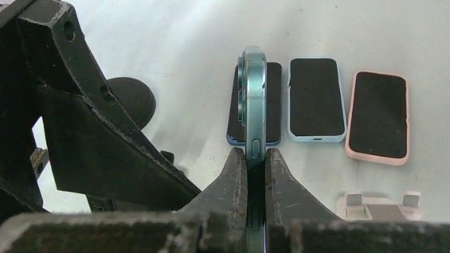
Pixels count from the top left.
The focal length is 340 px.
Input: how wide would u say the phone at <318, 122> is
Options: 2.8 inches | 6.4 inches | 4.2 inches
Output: 2.8 inches
